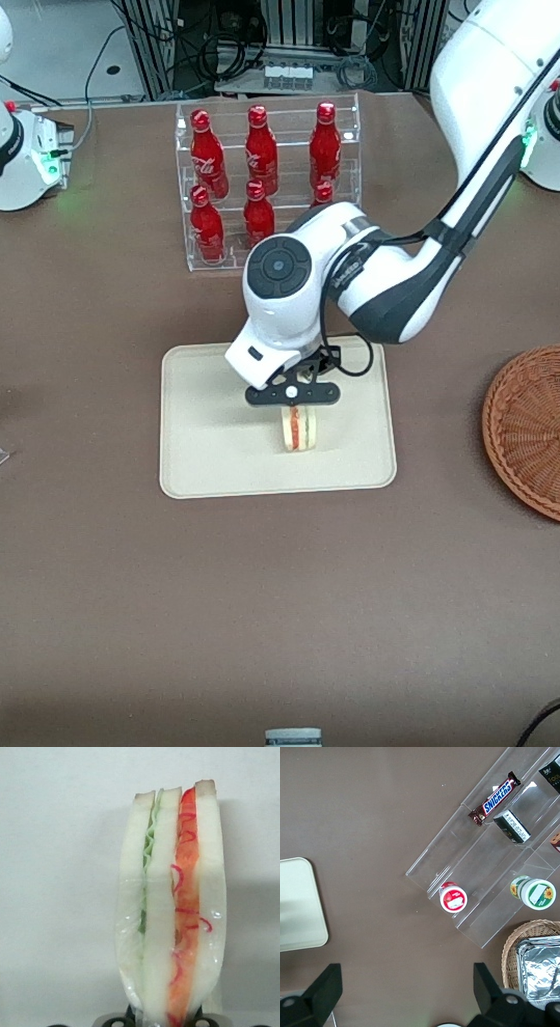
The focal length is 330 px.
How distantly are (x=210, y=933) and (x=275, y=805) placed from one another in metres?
0.125

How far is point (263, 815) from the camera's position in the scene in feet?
0.694

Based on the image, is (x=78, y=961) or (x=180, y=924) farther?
(x=78, y=961)

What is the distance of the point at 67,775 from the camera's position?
0.231 m

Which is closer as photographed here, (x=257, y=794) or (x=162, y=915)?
(x=162, y=915)

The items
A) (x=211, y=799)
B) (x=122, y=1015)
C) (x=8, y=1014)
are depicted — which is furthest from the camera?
(x=8, y=1014)

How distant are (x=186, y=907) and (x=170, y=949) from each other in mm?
18

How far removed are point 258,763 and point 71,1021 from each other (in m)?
0.231

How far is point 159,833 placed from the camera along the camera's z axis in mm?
157

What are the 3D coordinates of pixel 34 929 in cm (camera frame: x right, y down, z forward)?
(-7.5, 3.1, 25.6)

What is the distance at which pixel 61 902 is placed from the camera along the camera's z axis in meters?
0.249

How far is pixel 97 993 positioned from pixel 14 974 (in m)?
0.064

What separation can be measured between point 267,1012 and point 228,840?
5.20 inches

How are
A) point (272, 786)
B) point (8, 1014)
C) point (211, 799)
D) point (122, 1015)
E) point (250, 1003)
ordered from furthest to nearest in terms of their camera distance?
point (8, 1014) > point (250, 1003) > point (272, 786) > point (211, 799) > point (122, 1015)

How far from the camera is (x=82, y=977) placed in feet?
0.841

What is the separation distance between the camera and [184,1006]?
124 mm

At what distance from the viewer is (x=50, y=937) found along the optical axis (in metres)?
0.255

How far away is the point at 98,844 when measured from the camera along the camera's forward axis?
23.6 centimetres

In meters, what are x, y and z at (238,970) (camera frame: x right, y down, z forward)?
(0.071, 0.061, 0.233)

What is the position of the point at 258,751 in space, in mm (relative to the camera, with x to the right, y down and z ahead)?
(76, -87, 206)

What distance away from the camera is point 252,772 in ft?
0.683

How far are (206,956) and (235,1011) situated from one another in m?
0.138

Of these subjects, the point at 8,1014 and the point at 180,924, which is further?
the point at 8,1014
